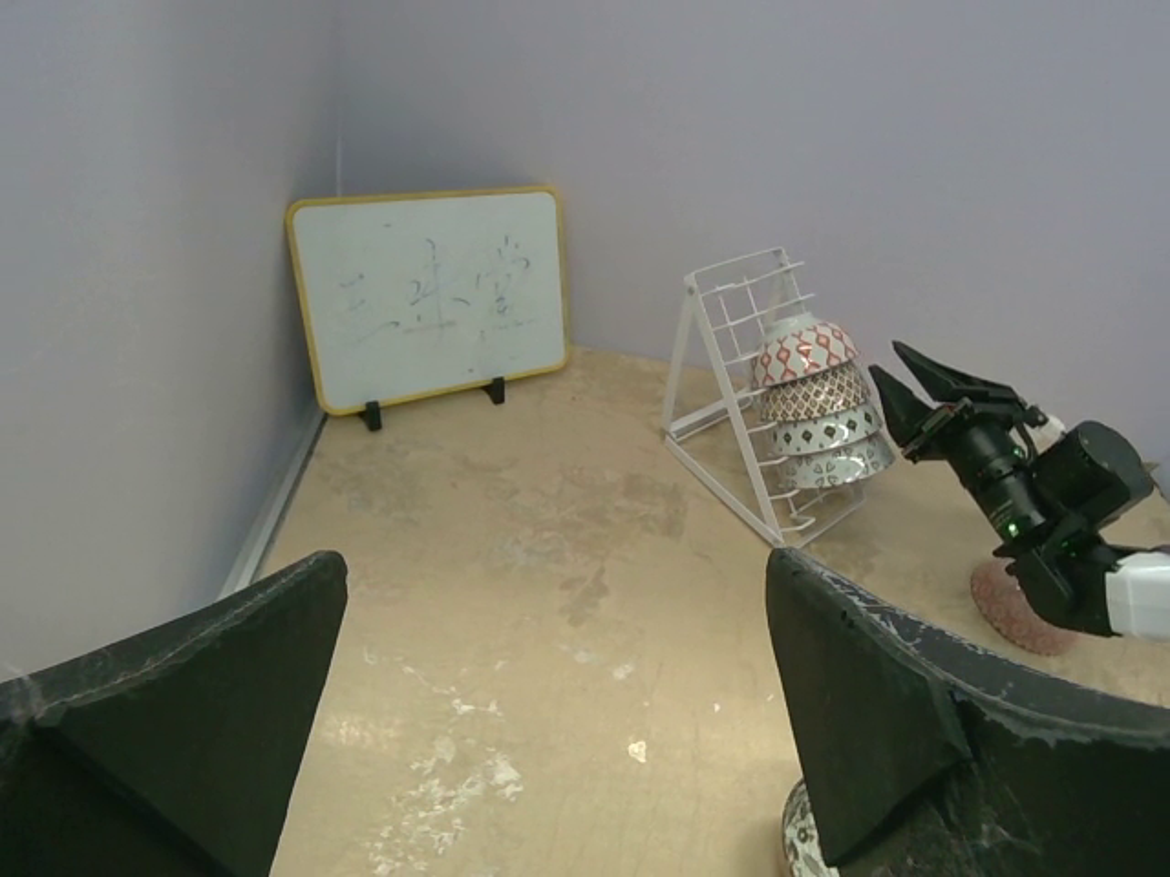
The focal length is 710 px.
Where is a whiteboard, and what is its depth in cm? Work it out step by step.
Position in the image: (432, 293)
Edge pixels: (301, 310), (563, 282)
Apparent span = sqrt((563 - 301)**2 + (310 - 282)**2) = 263 px
Real span ~ 29.5 cm
Depth = focal length * real span / apparent span = 710 * 29.5 / 263 = 79.6 cm
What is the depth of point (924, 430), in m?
0.636
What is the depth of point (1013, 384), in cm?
96.6
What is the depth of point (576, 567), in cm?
69.1
